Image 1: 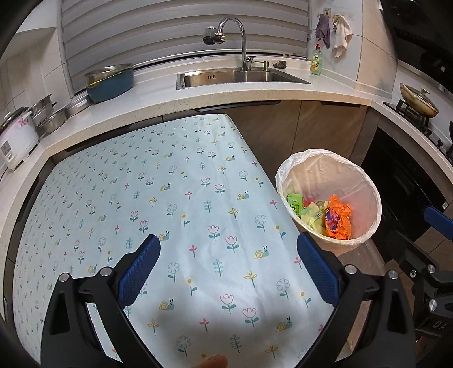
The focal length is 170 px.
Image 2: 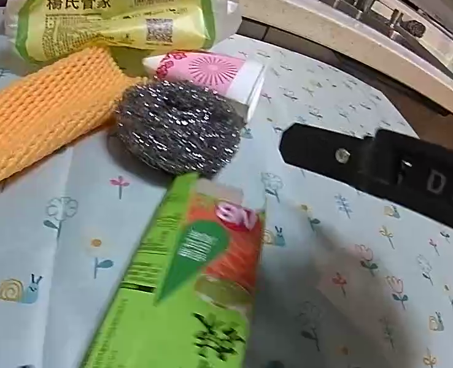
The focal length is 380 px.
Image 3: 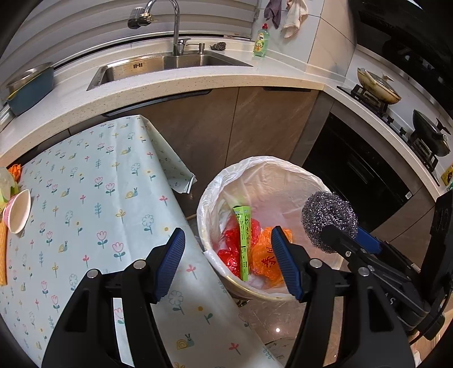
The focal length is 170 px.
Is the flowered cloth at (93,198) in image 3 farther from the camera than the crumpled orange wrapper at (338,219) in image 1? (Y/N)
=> N
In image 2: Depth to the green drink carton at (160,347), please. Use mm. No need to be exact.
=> 119 millimetres
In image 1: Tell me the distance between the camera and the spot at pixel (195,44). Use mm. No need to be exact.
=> 779 millimetres
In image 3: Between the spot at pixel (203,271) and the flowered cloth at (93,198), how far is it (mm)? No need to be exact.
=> 187 millimetres
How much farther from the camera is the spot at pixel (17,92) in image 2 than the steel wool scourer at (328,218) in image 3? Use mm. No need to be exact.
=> 47 millimetres
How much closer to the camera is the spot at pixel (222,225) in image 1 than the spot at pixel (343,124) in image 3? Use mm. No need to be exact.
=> 434 millimetres
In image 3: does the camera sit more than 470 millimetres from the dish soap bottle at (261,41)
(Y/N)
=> Y
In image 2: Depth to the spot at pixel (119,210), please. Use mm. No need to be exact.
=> 188 millimetres
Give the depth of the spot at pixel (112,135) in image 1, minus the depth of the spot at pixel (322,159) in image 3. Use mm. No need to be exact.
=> -401 millimetres
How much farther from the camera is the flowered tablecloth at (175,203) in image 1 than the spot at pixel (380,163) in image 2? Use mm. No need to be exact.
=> 168 millimetres
